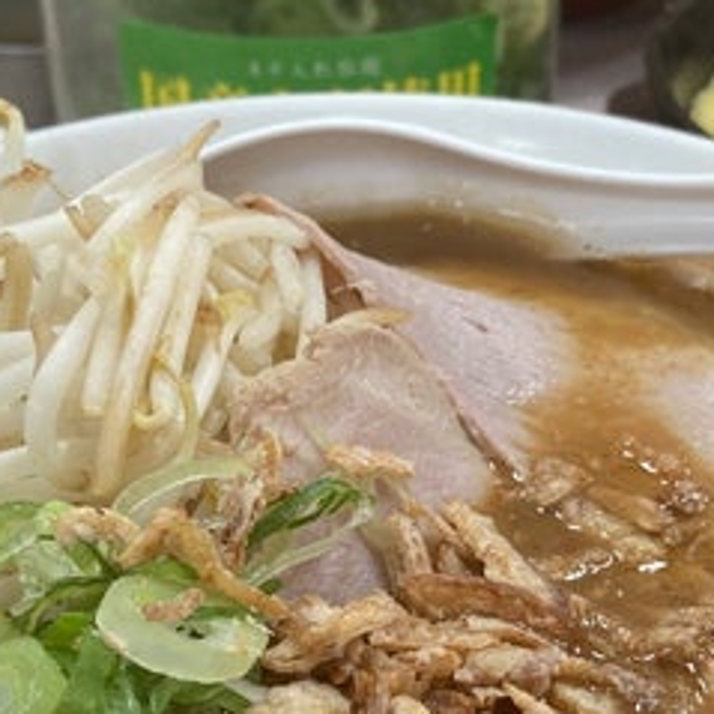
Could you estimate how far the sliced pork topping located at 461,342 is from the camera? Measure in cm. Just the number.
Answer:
33.0
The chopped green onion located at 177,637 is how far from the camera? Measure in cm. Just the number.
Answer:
26.0
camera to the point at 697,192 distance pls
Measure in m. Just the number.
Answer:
0.343
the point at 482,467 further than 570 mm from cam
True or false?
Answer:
False.
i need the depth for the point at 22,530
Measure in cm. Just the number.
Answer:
27.6
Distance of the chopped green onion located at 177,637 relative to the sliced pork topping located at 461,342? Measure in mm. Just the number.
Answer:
84
